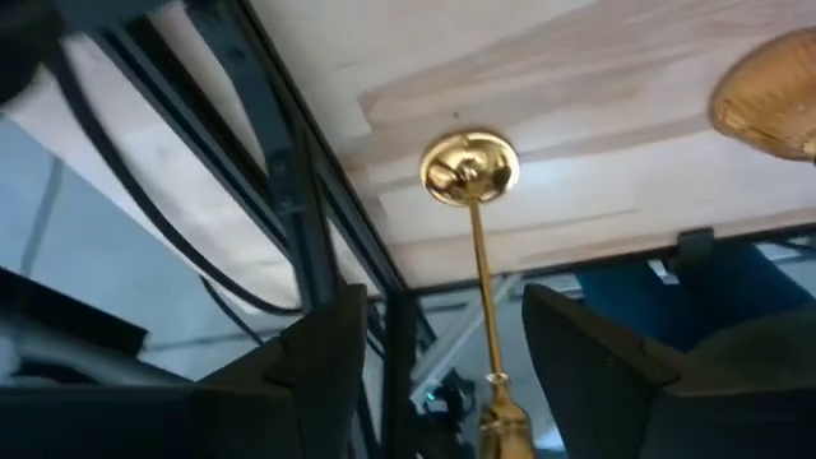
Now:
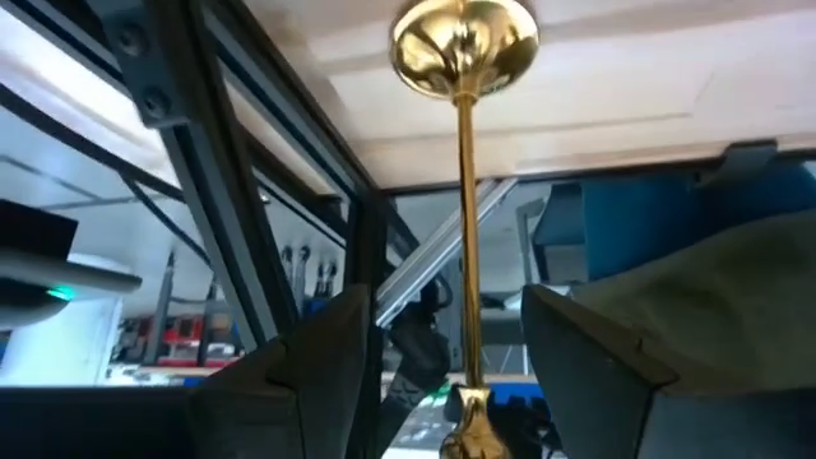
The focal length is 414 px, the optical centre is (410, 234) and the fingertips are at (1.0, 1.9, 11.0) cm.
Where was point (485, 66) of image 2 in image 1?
[485, 178]
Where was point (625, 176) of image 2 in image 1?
[606, 267]
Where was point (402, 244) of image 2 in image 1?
[427, 342]
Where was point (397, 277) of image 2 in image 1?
[427, 360]
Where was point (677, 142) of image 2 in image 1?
[638, 233]
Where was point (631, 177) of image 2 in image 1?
[612, 268]
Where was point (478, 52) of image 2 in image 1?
[480, 168]
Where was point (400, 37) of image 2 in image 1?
[428, 167]
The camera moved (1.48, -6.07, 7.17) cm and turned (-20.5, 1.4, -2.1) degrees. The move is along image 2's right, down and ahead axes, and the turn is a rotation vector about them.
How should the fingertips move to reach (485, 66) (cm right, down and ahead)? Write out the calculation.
Match in image 1: (485, 178)
Lens distortion: small
With the camera's turn undone = (485, 178) rotated by (20.5, -1.4, 2.1) degrees = (488, 16)
Shift in y = 16 - 66 = -50 px
Pixels from centre = 16 - 234 = -218 px
Depth = (focal length * move down - pixels from centre * move ahead) / shift = (414 * (-6.07) - (-218) * 7.17) / (-50) = (-2512.98 - (-1563.06)) / (-50) = -949.92 / (-50) = 19.0 cm
Right of the camera = (x - centre x) * depth / focal length = (485 - 410) * 19.0 / 414 = 3.4 cm
Down from the camera = (y - centre y) * depth / focal length = (66 - 234) * 19.0 / 414 = -7.7 cm
Offset = (right, down, depth) - fingertips = (3.4, -7.7, 19.0) - (1.0, 1.9, 11.0) = (2.4, -9.6, 8.0) cm
If I closed now, would that point be between the fingertips? no
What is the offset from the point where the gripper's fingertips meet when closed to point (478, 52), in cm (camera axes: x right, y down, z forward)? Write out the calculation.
Match in image 1: (480, 168)
Lens distortion: small
With the camera's turn undone = (480, 168) rotated by (20.5, -1.4, 2.1) degrees = (484, 3)
Shift in y = 3 - 52 = -49 px
Pixels from centre = 3 - 234 = -231 px
Depth = (focal length * move down - pixels from centre * move ahead) / shift = (414 * (-6.07) - (-231) * 7.17) / (-49) = (-2512.98 - (-1656.27)) / (-49) = -856.71 / (-49) = 17.5 cm
Right of the camera = (x - centre x) * depth / focal length = (478 - 410) * 17.5 / 414 = 2.9 cm
Down from the camera = (y - centre y) * depth / focal length = (52 - 234) * 17.5 / 414 = -7.7 cm
Offset = (right, down, depth) - fingertips = (2.9, -7.7, 17.5) - (1.0, 1.9, 11.0) = (1.9, -9.6, 6.5) cm
If I closed now, would that point be between the fingertips? no
